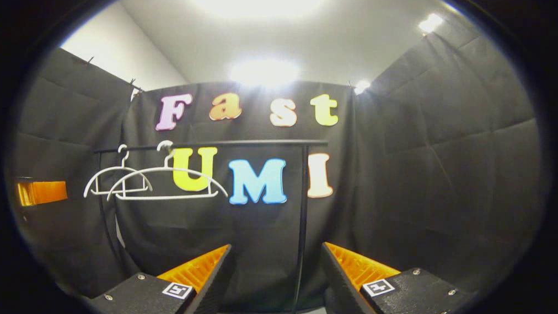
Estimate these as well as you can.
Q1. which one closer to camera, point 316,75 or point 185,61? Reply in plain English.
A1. Comparing how far point 316,75 and point 185,61 are from the camera, the nearer is point 185,61.

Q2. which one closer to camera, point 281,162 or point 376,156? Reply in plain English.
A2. Comparing how far point 281,162 and point 376,156 are from the camera, the nearer is point 376,156.

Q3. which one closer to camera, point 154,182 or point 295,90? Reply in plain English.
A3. Comparing how far point 154,182 and point 295,90 are from the camera, the nearer is point 154,182.

